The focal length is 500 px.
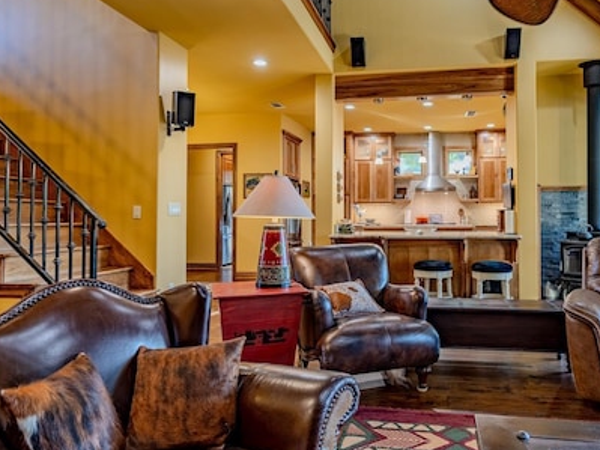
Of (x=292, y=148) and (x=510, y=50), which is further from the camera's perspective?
(x=292, y=148)

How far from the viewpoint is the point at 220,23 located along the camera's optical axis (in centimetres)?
439

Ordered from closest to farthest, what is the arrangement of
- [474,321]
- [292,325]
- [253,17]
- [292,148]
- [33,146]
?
[292,325], [474,321], [253,17], [33,146], [292,148]

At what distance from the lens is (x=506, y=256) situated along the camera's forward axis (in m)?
5.26

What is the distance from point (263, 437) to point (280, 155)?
20.9ft

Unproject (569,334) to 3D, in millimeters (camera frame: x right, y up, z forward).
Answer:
(1680, -688, 2926)

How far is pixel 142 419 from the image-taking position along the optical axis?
168cm

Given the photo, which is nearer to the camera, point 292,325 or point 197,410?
point 197,410

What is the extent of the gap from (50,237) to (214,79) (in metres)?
2.58

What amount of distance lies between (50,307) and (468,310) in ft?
9.04

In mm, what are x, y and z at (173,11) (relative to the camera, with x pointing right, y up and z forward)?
(-1026, 1773, 4201)

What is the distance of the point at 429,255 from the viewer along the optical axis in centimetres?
551

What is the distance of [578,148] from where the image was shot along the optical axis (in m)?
5.74

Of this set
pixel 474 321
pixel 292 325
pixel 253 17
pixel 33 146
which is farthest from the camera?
pixel 33 146

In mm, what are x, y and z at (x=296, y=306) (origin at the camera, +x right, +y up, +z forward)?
(-5, -478, 2992)

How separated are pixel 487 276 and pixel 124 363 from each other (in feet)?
12.8

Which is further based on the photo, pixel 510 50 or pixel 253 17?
pixel 510 50

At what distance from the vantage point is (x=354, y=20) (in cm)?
588

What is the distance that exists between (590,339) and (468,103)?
464 centimetres

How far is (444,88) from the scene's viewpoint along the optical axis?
19.0ft

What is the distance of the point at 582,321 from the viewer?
2.80m

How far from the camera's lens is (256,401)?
5.56 ft

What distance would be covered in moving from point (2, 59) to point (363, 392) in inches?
193
